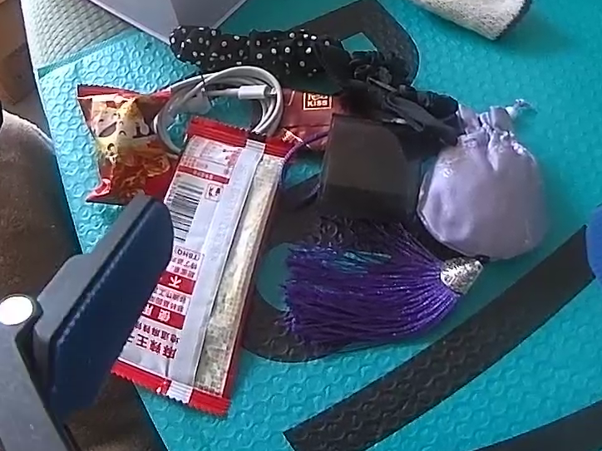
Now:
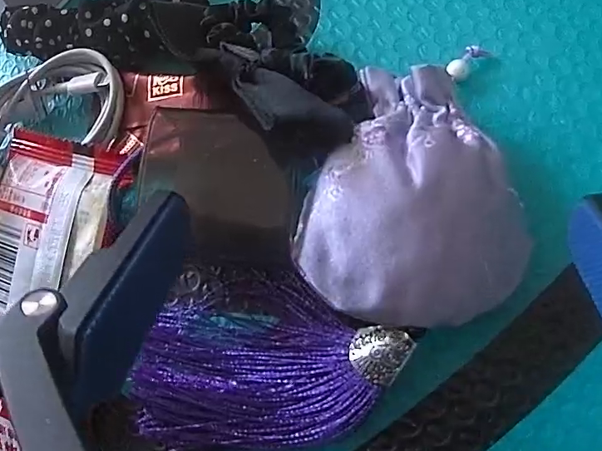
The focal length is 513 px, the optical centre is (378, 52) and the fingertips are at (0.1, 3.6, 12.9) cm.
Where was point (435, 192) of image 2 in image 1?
[503, 177]
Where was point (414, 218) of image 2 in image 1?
[492, 190]
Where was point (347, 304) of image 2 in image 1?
[448, 237]
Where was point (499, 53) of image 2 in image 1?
[535, 106]
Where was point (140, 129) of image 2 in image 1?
[297, 127]
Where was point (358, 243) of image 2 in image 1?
[460, 201]
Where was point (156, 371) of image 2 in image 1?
[306, 287]
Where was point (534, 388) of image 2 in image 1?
[546, 309]
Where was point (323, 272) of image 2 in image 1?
[437, 217]
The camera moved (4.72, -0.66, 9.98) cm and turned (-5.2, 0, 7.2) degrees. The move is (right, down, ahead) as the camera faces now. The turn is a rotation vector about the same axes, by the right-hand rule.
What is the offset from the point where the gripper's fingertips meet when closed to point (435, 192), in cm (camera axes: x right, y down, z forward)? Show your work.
In image 1: (503, 177)
Lens distortion: small
Corrected for the turn = (503, 177) rotated by (5.2, 0, -7.2) degrees = (513, 112)
Disparity in y = 112 - 192 = -80 px
Pixels from centre = 112 - 52 = 60 px
Depth = (focal length * move down - pixels from centre * move ahead) / disparity = (513 * (-0.66) - 60 * 9.98) / (-80) = (-338.58 - 598.8) / (-80) = -937.38 / (-80) = 11.7 cm
Right of the camera = (x - centre x) * depth / focal length = (435 - 378) * 11.7 / 513 = 1.3 cm
Down from the camera = (y - centre y) * depth / focal length = (192 - 52) * 11.7 / 513 = 3.2 cm
From the fingertips = (right, down, depth) - fingertips = (1.3, 3.2, 11.7) - (0.1, 3.6, 12.9) = (1.2, -0.4, -1.2) cm
Between the fingers? yes
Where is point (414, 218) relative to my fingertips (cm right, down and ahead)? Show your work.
In image 1: (492, 190)
Lens distortion: small
Corrected for the turn = (492, 190) rotated by (5.2, 0, -7.2) degrees = (503, 126)
Disparity in y = 126 - 218 = -92 px
Pixels from centre = 126 - 52 = 74 px
Depth = (focal length * move down - pixels from centre * move ahead) / disparity = (513 * (-0.66) - 74 * 9.98) / (-92) = (-338.58 - 738.52) / (-92) = -1077.1 / (-92) = 11.7 cm
Right of the camera = (x - centre x) * depth / focal length = (414 - 378) * 11.7 / 513 = 0.8 cm
Down from the camera = (y - centre y) * depth / focal length = (218 - 52) * 11.7 / 513 = 3.8 cm
From the fingertips = (right, down, depth) - fingertips = (0.8, 3.8, 11.7) - (0.1, 3.6, 12.9) = (0.7, 0.2, -1.2) cm
Between the fingers? yes
